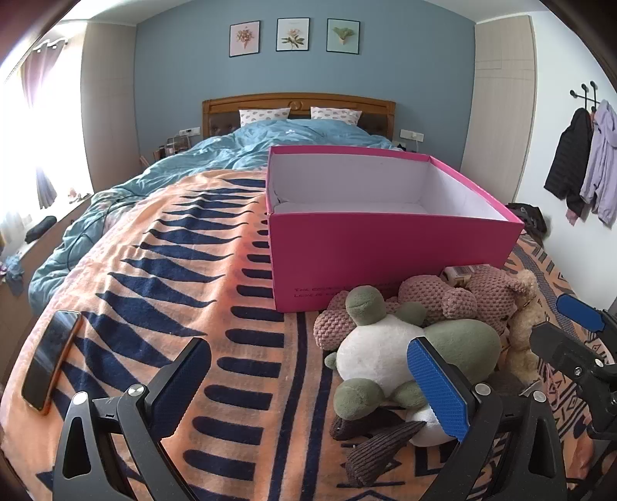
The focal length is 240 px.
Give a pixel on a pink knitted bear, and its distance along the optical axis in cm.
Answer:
(455,297), 14.3 cm

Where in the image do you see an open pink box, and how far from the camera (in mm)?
(386, 251), 195 mm

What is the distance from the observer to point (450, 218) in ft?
0.574

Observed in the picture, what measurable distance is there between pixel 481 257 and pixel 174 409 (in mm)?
280

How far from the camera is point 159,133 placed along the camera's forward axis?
1855 mm

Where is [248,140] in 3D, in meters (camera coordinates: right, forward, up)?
(-0.461, 1.516, 0.969)

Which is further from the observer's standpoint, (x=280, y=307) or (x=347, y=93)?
(x=347, y=93)

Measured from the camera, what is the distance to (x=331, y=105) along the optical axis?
1.697 metres

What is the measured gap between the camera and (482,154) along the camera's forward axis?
61.16 inches

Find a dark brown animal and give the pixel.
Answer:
(378, 447)

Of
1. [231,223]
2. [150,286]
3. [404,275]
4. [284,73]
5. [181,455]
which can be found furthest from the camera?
[284,73]

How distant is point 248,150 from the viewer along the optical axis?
3.907 ft

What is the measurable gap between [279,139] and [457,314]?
139.6 centimetres

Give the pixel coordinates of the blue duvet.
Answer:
[270,143]

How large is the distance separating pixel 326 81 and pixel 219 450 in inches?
92.55

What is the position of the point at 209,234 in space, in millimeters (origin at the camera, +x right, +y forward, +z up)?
(-151, 328, 56)

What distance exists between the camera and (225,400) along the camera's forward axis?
157 millimetres

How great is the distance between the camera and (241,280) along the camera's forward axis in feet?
0.844

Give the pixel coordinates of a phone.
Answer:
(50, 358)

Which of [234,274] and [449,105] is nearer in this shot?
[234,274]

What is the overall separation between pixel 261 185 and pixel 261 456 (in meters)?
0.488

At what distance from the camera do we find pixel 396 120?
69.92 inches
